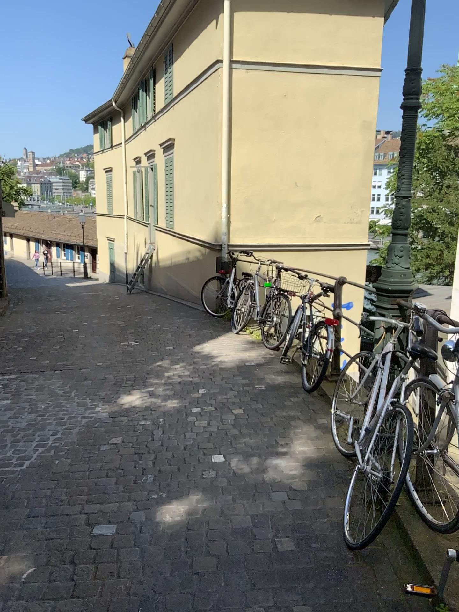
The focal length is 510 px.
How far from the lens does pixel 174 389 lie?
4.69 meters

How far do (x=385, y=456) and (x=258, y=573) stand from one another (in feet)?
2.51

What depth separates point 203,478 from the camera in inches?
116

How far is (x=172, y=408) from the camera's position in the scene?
4160mm

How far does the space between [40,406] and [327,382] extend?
2.54 metres

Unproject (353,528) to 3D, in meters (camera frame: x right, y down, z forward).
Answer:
(0.57, 1.03, 2.35)

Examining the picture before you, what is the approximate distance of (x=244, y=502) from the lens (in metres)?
2.67

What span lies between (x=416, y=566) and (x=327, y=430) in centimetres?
156

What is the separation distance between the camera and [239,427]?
372 cm

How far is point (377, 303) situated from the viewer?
319 cm

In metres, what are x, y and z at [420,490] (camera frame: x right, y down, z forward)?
(0.97, 0.94, 2.60)

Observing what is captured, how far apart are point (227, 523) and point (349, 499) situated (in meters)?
0.60

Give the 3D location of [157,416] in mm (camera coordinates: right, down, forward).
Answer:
(-566, 871, 3992)

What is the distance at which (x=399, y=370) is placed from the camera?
2730 mm

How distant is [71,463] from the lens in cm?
318

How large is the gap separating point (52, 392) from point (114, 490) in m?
2.09

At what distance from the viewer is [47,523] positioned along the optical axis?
2.52 metres
